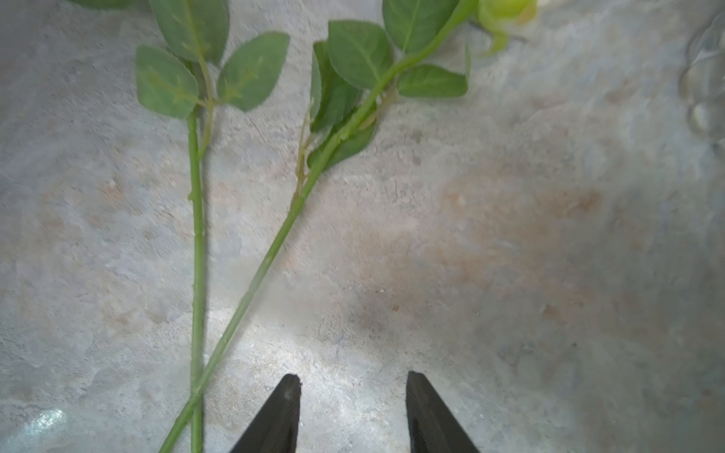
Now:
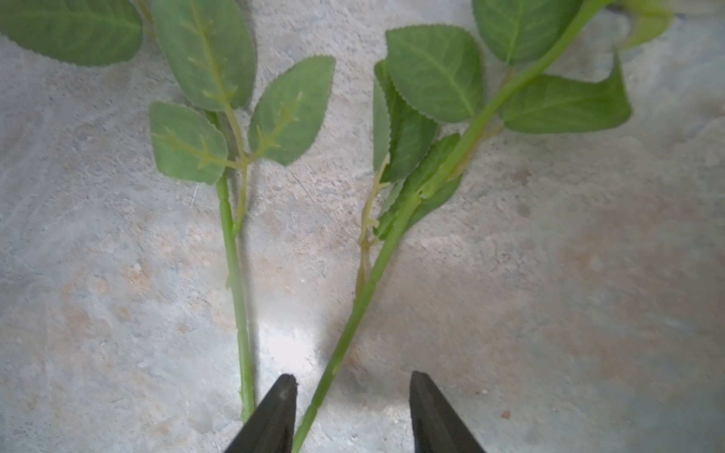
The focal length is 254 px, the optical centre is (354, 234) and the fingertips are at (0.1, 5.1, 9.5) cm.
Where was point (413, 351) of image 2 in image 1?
[332, 259]
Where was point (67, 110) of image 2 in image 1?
[60, 47]
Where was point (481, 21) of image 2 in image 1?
[387, 20]
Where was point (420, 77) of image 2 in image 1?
[347, 55]
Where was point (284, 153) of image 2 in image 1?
[244, 102]
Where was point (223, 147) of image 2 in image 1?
[195, 89]
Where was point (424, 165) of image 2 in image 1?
[347, 119]
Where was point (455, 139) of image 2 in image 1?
[367, 99]
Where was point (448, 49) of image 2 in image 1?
[368, 38]
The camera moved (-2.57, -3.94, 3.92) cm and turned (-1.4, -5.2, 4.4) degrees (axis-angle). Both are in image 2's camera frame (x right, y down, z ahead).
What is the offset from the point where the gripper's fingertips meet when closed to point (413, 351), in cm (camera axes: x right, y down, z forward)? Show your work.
Match in image 1: (332, 259)
Lens distortion: small
Without the rotation = (332, 259) rotated by (1.4, 5.2, -4.4) degrees = (357, 253)
Parallax in y = 253 − 351 = -98 px
Pixels from centre = 253 − 234 = 19 px
Depth = (focal length × move down − pixels from centre × move ahead) ÷ parallax = (254 × (-3.94) − 19 × 3.92) ÷ (-98) = (-1000.76 − 74.48) ÷ (-98) = -1075.24 ÷ (-98) = 11.0 cm
Right of the camera ≈ 2.5 cm
Down from the camera ≈ 4.7 cm
Offset = (right, down, depth) − fingertips = (2.5, 4.7, 11.0) − (0.1, 5.1, 9.5) = (2.4, -0.4, 1.5) cm
Between the fingers? maybe
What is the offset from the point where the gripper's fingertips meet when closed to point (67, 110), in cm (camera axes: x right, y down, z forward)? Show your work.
Match in image 1: (60, 47)
Lens distortion: small, but non-square pixels can throw off triangulation
Depth ≈ 13.9 cm
Right of the camera ≈ -15.7 cm
Down from the camera ≈ -6.4 cm
Offset = (right, down, depth) − fingertips = (-15.7, -6.4, 13.9) − (0.1, 5.1, 9.5) = (-15.8, -11.5, 4.4) cm
Between the fingers? no
